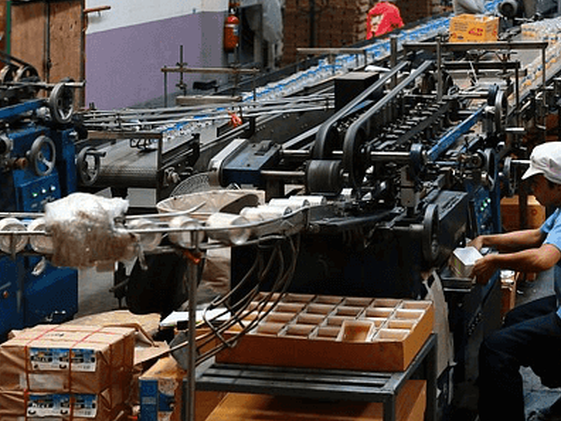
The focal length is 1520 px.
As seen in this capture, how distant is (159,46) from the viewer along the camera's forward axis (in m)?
16.7

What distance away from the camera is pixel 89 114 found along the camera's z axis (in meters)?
8.53

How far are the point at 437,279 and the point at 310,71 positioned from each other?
5.60 meters

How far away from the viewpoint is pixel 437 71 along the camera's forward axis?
23.5 feet

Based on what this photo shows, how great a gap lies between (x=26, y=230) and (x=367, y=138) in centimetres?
190

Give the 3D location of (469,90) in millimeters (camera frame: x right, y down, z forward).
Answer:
(1021, -651, 8196)

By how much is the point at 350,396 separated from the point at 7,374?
1.71 m

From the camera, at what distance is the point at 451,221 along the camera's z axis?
547 centimetres

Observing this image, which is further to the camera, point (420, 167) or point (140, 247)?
point (420, 167)

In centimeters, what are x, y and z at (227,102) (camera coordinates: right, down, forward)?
(-32, -65, 909)

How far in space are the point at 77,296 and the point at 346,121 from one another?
2600mm

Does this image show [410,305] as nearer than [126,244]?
No

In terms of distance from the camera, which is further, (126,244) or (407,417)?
(407,417)

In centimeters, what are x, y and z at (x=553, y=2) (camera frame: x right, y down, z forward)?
(324, -247, 1798)

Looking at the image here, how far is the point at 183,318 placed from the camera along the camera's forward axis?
553 cm

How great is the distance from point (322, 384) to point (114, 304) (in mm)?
4350

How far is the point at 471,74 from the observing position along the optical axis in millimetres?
9199

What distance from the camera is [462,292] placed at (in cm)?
605

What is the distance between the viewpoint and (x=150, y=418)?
222 inches

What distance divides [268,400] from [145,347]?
4.97 ft

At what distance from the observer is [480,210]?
654 centimetres

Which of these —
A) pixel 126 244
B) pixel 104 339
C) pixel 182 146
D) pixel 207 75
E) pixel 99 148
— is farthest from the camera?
pixel 207 75

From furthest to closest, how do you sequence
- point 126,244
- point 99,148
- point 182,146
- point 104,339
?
point 99,148 → point 182,146 → point 104,339 → point 126,244
